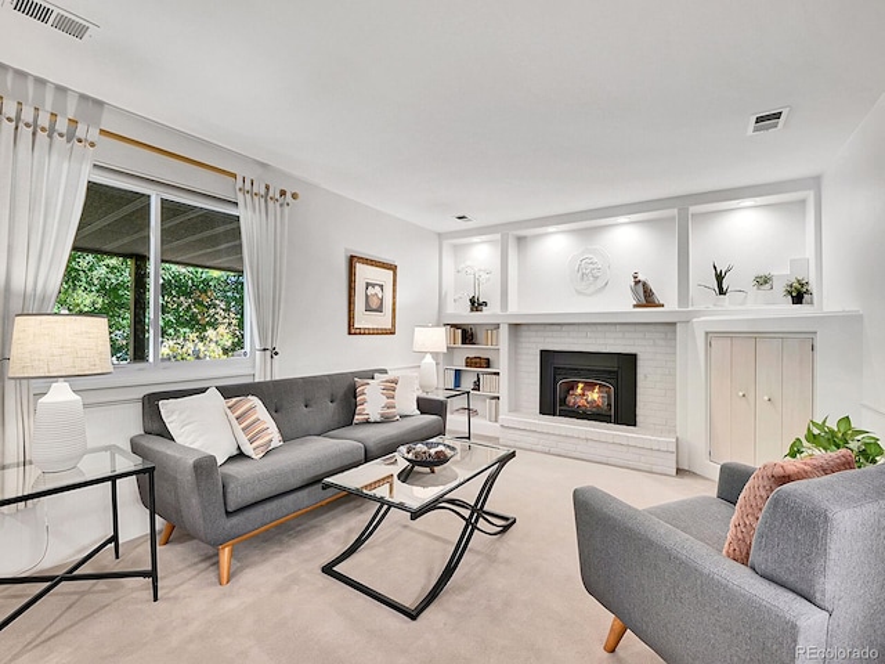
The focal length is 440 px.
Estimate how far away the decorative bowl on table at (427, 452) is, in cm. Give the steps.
Edges: (397, 452), (457, 452)
True size: about 35.1 cm
Apparent size = 457 - 397 = 60 px
Depth = focal length * true size / apparent size = 440 * 35.1 / 60 = 257.4 cm
